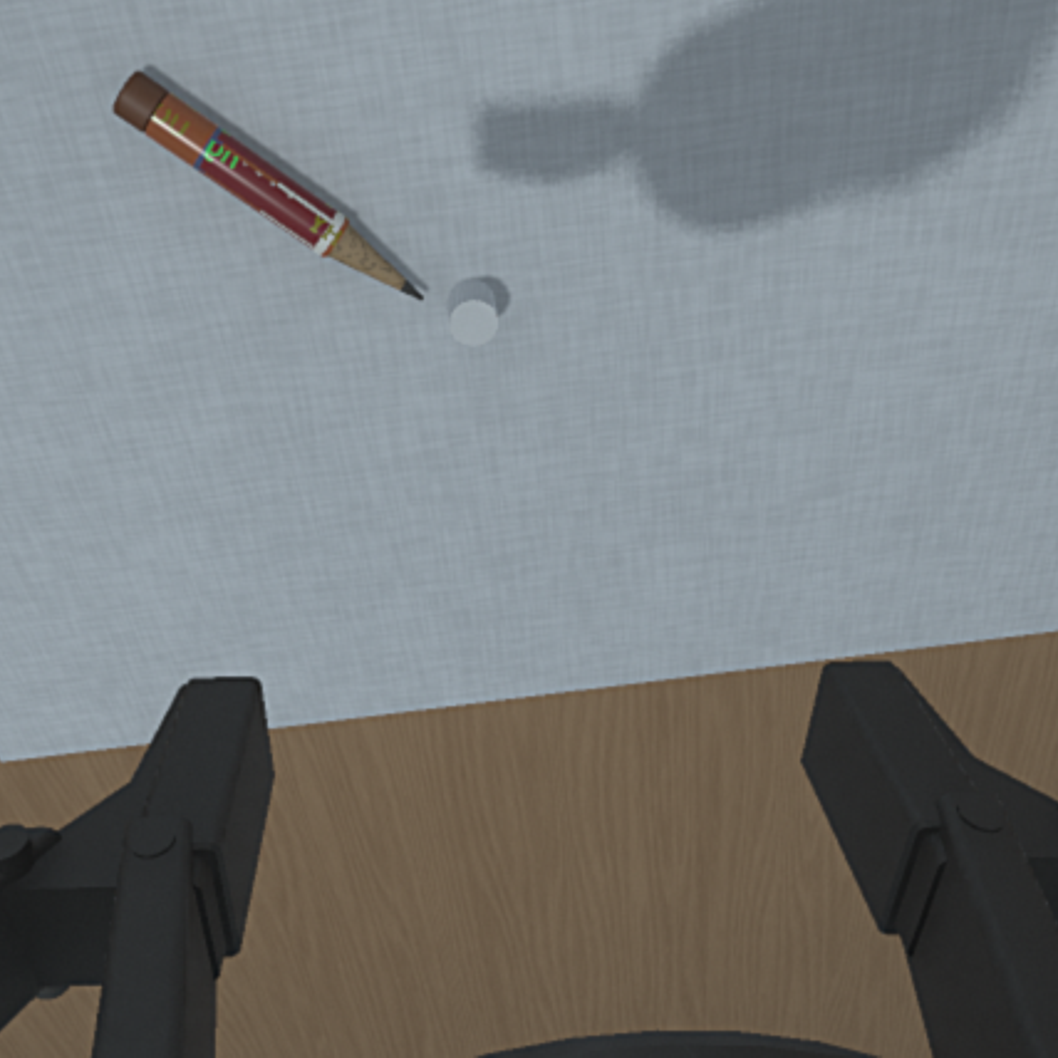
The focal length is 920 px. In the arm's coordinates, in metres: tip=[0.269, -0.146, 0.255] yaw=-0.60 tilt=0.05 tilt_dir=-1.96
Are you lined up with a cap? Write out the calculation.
Cap: pixel (472, 313)
Going straight down, the gripper lands at: (465, 204)
Gap right in the image ≈ 0.002 m
Gap up in the image ≈ -0.034 m
Image right, in the arm's axes = (cos(yaw), sin(yaw)) = (cos(-0.60), sin(-0.60)) = (0.825, -0.565)
Image up, in the arm's axes = (-sin(yaw), cos(yaw)) = (0.565, 0.825)
Move = gap right × image right + gap up × image up = 0.002 × (0.825, -0.565) + (-0.034) × (0.565, 0.825) = (-0.018, -0.029) m
Goal = tip + move = (0.269, -0.146) + (-0.018, -0.029) = (0.251, -0.175) m
Distance to move = √((-0.018)² + (-0.029)²) = 0.034 m
Lined up (within 0.02 m)? 0.034 ≥ 0.02, so no
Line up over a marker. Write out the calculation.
Marker: pixel (249, 177)
Going straight down, the gripper lands at: (465, 204)
Gap right in the image ≈ -0.077 m
Gap up in the image ≈ 0.015 m
Image right, in the arm's axes = (cos(yaw), sin(yaw)) = (cos(-0.60), sin(-0.60)) = (0.825, -0.565)
Image up, in the arm's axes = (-sin(yaw), cos(yaw)) = (0.565, 0.825)
Move = gap right × image right + gap up × image up = -0.077 × (0.825, -0.565) + 0.015 × (0.565, 0.825) = (-0.055, 0.056) m
Goal = tip + move = (0.269, -0.146) + (-0.055, 0.056) = (0.214, -0.090) m
Distance to move = √((-0.055)² + 0.056²) = 0.078 m
Lined up before the move (within 0.02 m)? 0.078 ≥ 0.02, so no
